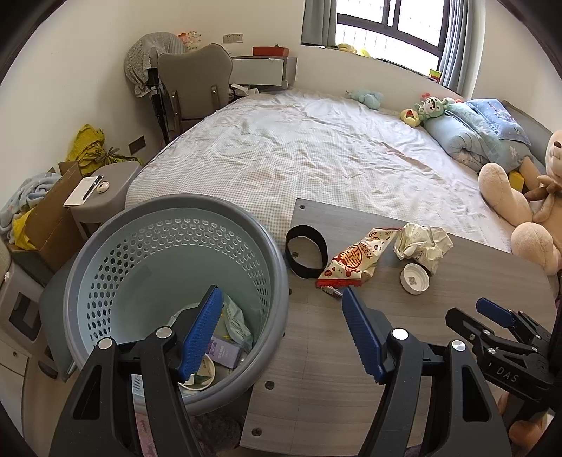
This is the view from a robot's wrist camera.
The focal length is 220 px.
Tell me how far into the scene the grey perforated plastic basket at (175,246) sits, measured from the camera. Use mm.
314
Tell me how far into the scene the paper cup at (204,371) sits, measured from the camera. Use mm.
282
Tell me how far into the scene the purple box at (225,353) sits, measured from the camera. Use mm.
326
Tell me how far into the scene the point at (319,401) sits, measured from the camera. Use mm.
148
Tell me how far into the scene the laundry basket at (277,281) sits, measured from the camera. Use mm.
198
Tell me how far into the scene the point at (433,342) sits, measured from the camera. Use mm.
180
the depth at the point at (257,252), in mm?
252
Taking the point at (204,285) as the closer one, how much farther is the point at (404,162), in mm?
281
